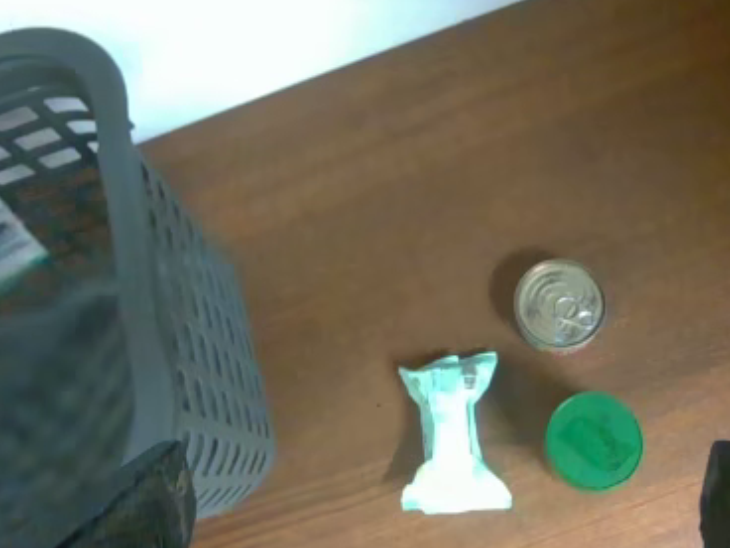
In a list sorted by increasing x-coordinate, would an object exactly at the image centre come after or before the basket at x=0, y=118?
After.
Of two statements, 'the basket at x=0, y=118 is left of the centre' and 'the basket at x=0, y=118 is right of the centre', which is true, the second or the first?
The first.
